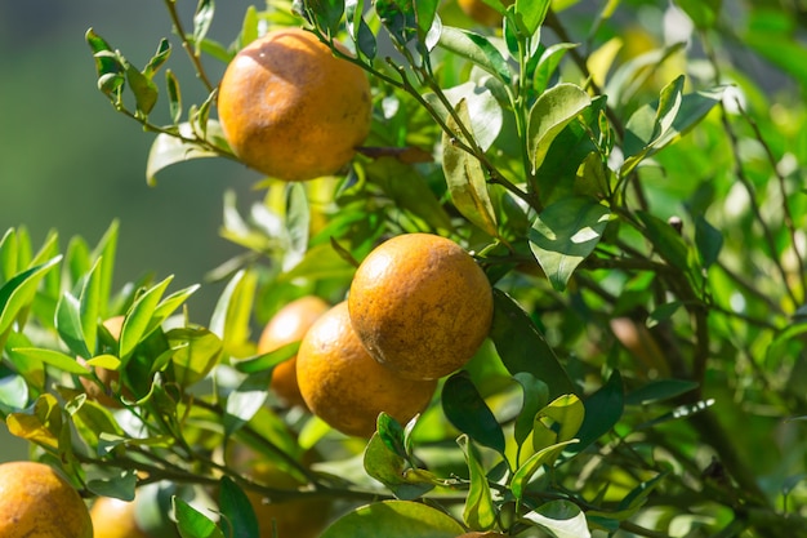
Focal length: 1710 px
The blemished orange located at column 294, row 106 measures 7.2cm across.
